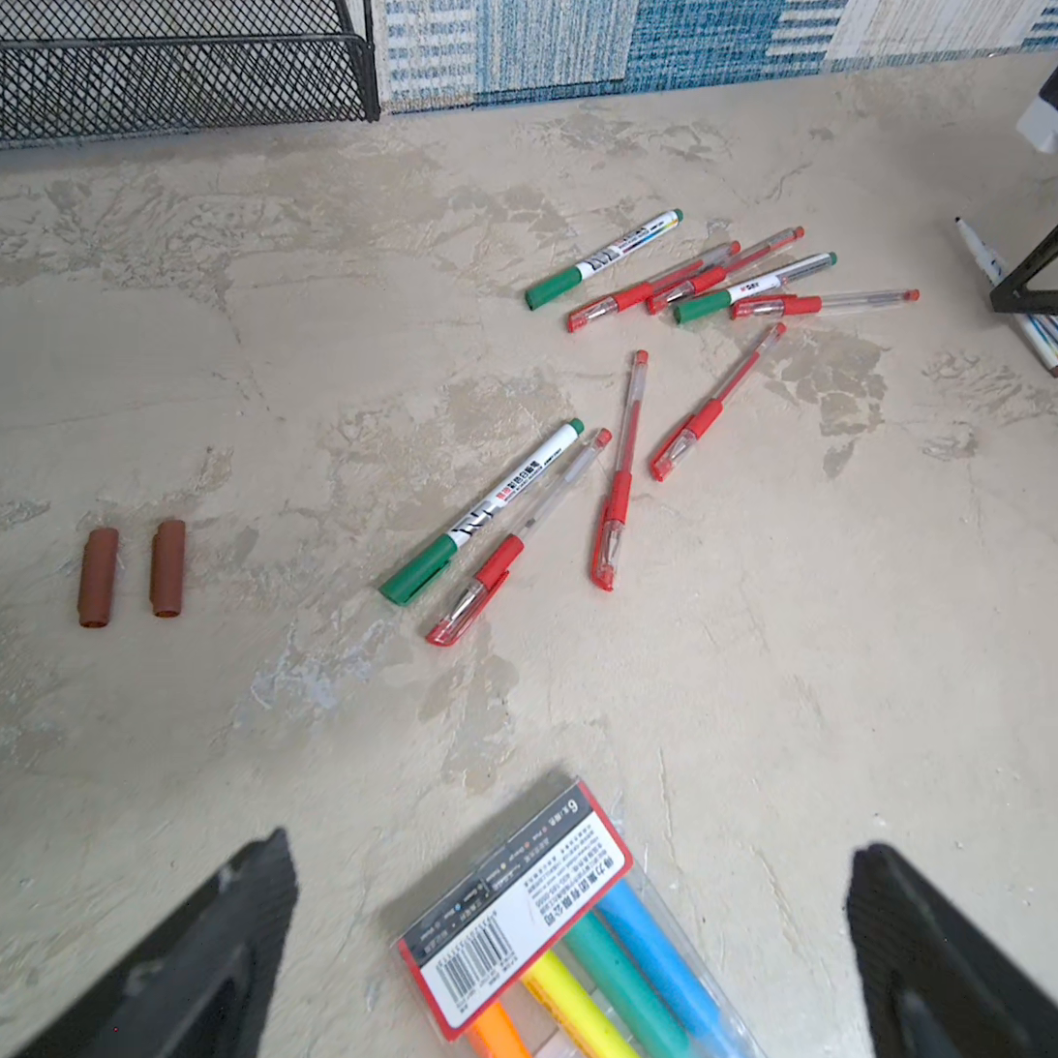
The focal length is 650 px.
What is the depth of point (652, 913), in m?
0.276
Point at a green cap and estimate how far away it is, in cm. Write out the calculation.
Location: (403, 587)
Edge pixels: (389, 599), (454, 542)
Size in the image = √((454 - 389)² + (599 - 542)²) = 86 px
Physical size ≈ 4.0 cm
Depth = focal length · physical size / size in the image = 650 · 4.0 / 86 = 30.2 cm
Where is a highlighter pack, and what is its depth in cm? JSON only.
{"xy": [558, 970], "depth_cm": 25.3}
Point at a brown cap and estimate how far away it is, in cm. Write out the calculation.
Location: (99, 555)
Edge pixels: (91, 627), (104, 527)
Size in the image = √((104 - 91)² + (627 - 527)²) = 101 px
Physical size ≈ 4.3 cm
Depth = focal length · physical size / size in the image = 650 · 4.3 / 101 = 27.7 cm
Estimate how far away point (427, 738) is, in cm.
29.6
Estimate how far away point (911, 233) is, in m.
0.509
